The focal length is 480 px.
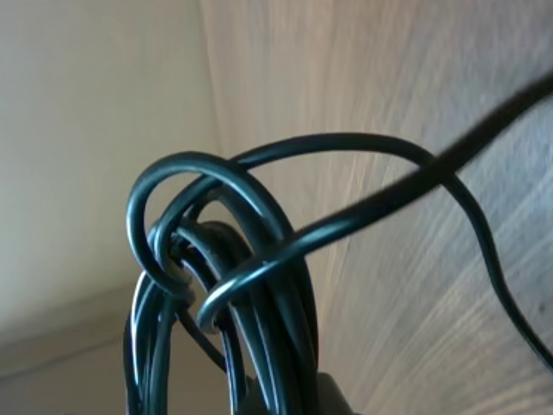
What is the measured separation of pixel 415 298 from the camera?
248mm

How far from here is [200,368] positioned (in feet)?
3.108

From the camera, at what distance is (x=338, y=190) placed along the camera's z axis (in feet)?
1.034

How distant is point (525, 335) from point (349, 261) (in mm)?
180

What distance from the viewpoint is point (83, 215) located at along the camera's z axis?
809 mm

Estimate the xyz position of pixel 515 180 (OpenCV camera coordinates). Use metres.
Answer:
(0.076, -0.009, 0.150)

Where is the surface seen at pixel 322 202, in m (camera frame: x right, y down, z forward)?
(0.034, -0.004, 0.355)

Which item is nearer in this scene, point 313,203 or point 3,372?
point 313,203

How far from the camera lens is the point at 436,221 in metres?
0.205

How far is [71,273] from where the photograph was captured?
926mm

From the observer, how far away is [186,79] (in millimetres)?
663

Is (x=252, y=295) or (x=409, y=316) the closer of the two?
(x=252, y=295)

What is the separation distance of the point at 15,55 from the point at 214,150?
12.50 inches

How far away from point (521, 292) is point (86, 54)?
1.848ft

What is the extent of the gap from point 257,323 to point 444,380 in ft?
0.651

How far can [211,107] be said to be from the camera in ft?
2.348

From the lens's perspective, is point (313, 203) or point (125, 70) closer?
point (313, 203)
